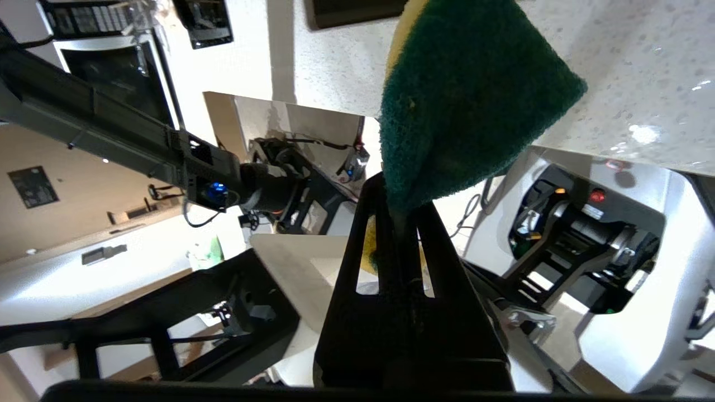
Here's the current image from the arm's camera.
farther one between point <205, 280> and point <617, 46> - point <205, 280>
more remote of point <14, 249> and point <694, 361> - point <14, 249>
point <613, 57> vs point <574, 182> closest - point <613, 57>
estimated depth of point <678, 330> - 78.6 centimeters
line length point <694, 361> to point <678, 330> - 18.2 centimeters
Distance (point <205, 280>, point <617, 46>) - 33.0 centimeters
